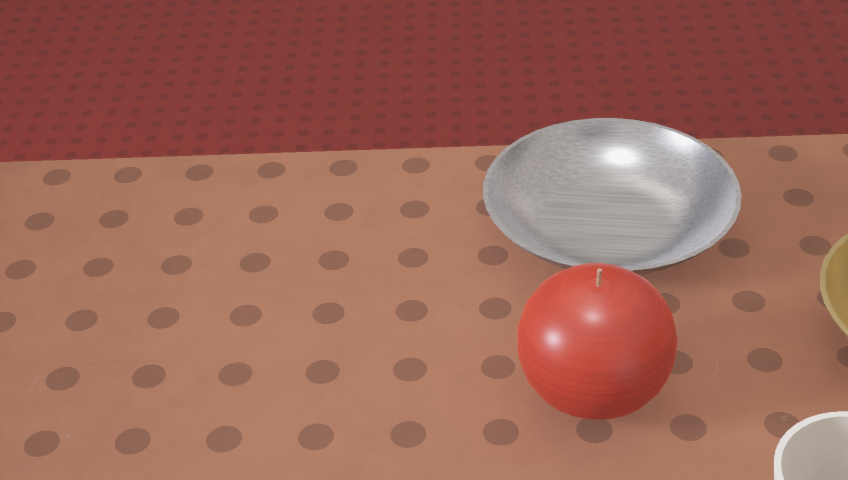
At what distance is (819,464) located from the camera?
597 mm

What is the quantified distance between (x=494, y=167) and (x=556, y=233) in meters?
0.059

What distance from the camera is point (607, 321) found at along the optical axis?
657 mm

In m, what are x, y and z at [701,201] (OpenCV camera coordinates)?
(0.175, -0.024, 0.829)

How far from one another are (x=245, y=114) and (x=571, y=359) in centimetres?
157.3

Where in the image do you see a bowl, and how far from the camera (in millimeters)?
(612, 194), 852 millimeters

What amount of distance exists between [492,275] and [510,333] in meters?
0.053

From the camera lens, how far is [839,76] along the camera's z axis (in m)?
2.167

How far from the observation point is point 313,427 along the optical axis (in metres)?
0.709

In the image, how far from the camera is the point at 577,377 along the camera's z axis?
65.9 cm

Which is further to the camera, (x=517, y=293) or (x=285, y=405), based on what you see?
(x=517, y=293)

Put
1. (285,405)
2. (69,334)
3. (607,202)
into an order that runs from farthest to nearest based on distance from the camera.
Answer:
(607,202)
(69,334)
(285,405)

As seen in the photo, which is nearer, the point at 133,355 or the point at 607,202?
the point at 133,355

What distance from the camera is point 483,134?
208.5 centimetres

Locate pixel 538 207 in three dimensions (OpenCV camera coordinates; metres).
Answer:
(0.073, -0.021, 0.843)

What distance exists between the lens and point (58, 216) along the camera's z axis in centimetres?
86.9

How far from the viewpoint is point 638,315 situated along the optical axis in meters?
0.661

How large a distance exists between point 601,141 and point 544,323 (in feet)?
0.782
